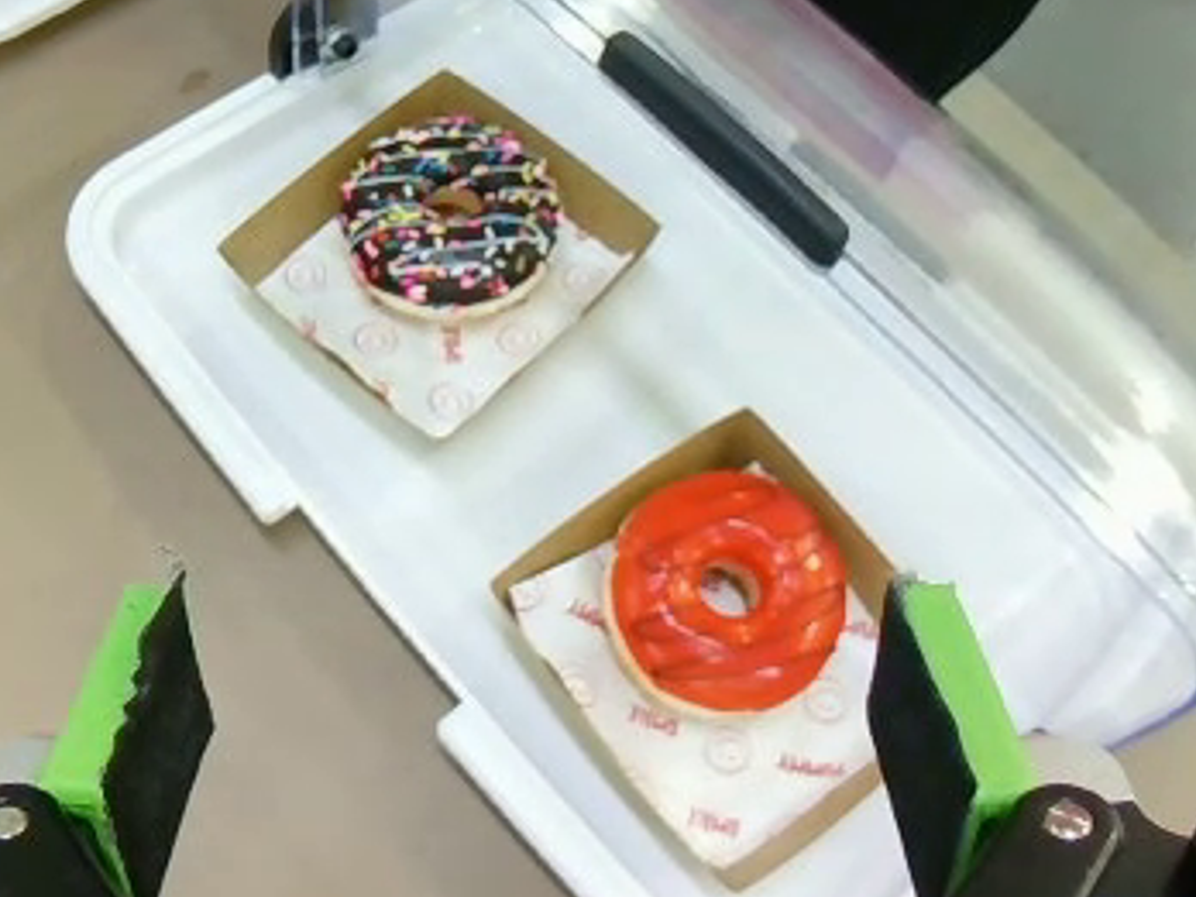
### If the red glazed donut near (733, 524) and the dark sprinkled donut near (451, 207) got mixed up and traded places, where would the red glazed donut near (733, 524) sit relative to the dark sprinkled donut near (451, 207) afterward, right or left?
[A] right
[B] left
[B] left

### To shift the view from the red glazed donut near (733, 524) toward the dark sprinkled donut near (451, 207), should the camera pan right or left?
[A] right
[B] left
[B] left

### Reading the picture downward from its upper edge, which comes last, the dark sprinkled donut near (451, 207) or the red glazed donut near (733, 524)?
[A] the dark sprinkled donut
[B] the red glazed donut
[B] the red glazed donut

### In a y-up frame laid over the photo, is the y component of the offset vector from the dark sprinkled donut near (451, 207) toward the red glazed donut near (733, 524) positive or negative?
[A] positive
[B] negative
[B] negative

